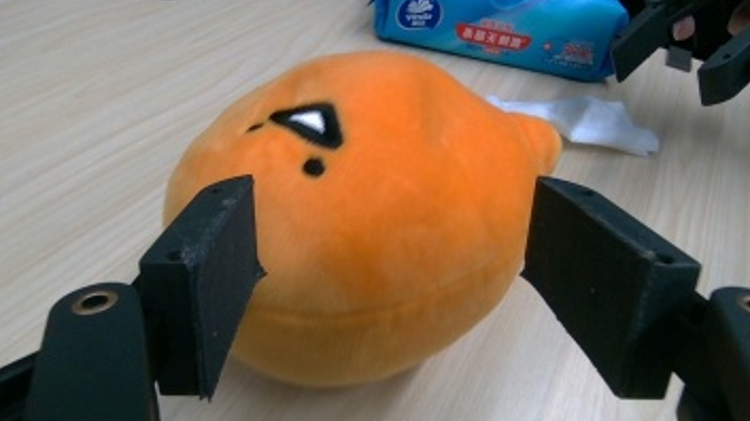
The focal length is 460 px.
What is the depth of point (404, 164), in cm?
12.8
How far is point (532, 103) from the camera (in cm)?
33.1
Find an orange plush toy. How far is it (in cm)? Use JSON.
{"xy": [394, 169], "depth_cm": 12.7}
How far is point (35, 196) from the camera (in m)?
0.234
